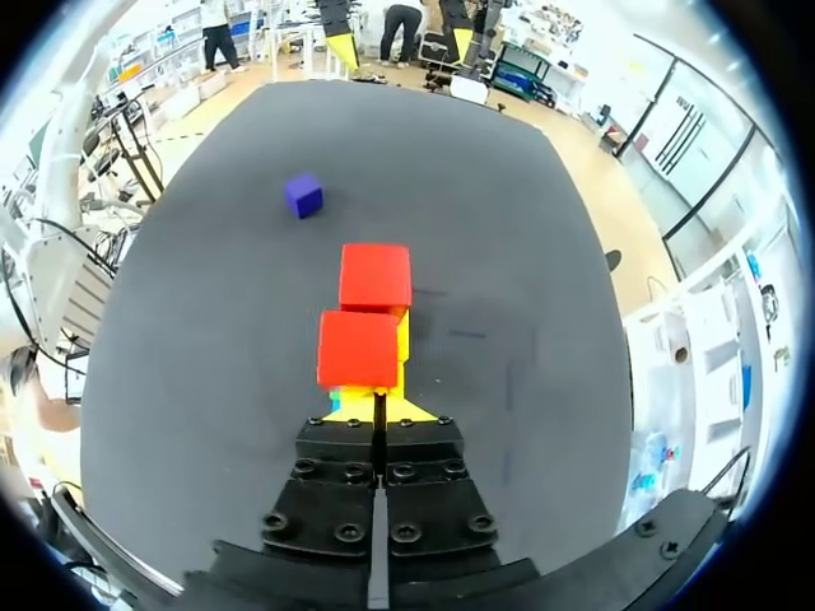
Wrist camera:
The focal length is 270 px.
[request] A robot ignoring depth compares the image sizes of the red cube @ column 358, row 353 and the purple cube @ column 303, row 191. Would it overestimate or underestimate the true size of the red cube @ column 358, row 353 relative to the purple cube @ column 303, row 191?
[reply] overestimate
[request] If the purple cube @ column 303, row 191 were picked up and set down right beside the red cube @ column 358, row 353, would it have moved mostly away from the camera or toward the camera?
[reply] toward the camera
